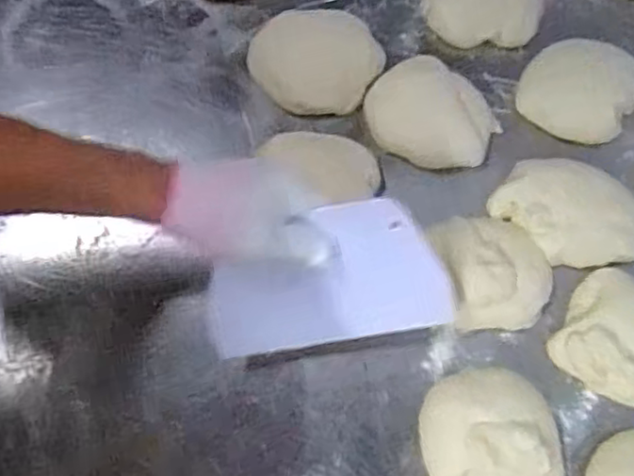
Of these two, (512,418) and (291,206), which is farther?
(512,418)

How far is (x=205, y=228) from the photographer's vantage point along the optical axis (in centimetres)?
45.4

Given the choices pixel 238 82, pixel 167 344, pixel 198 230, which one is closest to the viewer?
pixel 198 230

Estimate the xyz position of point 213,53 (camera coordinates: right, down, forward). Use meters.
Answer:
(-0.105, -0.187, 0.661)

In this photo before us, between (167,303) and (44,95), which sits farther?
(44,95)

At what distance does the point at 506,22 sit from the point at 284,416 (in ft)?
1.435

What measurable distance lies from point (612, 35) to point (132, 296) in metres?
0.550

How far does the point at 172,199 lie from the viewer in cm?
44.0

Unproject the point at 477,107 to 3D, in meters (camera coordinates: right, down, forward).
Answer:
(0.151, -0.123, 0.604)

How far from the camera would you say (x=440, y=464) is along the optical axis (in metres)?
0.534

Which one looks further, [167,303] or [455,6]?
[455,6]

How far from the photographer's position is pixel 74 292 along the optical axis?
1.968 ft

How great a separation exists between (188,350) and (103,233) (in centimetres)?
13.4

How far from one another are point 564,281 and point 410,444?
8.94 inches

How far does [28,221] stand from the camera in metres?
0.614

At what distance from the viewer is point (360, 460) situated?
563 millimetres

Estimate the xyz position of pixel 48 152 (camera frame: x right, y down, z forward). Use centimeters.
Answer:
(-17.0, -5.5, 42.3)

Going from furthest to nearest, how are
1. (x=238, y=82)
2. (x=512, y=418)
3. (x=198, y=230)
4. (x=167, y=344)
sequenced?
(x=238, y=82), (x=167, y=344), (x=512, y=418), (x=198, y=230)

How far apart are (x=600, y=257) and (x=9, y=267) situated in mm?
534

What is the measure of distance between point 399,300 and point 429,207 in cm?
12.2

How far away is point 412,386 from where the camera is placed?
1.891 feet

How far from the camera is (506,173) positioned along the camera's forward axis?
2.000ft

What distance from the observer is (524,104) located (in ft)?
2.090
